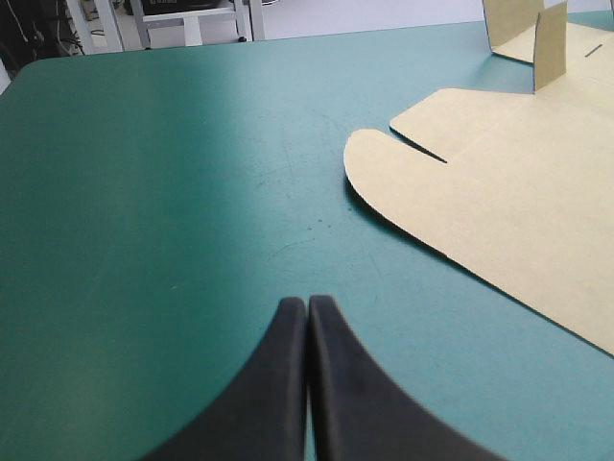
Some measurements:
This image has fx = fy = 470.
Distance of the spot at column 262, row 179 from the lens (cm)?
around 44.2 cm
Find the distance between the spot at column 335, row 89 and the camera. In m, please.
around 0.581 m
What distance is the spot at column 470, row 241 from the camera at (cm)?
around 37.0 cm
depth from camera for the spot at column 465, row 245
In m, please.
around 0.367 m
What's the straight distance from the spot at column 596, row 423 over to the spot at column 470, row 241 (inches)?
around 5.7 in
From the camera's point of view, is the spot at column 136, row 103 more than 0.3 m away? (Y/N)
Y
